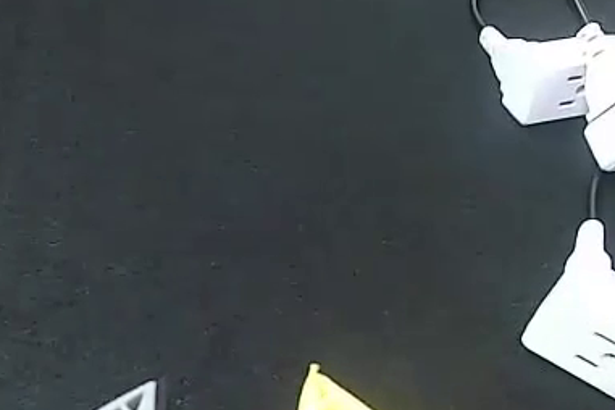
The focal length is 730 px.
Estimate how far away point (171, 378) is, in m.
0.241
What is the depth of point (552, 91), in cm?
30.4
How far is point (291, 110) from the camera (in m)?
0.322
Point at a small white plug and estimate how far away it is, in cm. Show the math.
Position in the image: (538, 73)
Opposite edges: (540, 42), (542, 121)
Size in pixels = √((542 − 540)² + (121 − 42)²) = 79 px
Physical size ≈ 3.2 cm
Distance from the camera = focal length × physical size ÷ size in pixels = 730 × 3.2 ÷ 79 = 29.6 cm
